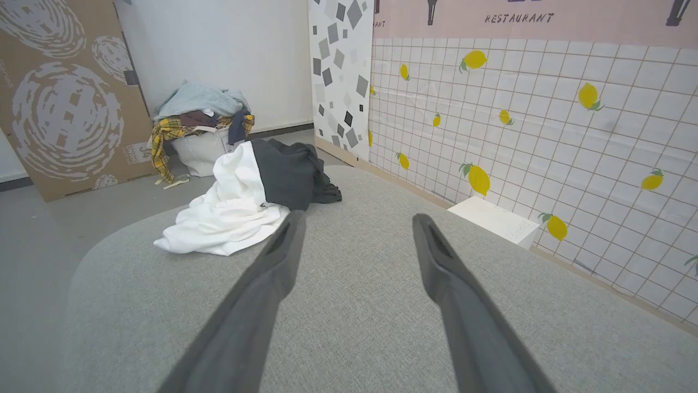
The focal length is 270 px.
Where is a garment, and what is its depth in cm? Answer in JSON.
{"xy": [299, 186], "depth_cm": 39.6}
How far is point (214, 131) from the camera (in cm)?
131.9
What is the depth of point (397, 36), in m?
1.013
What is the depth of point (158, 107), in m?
1.536
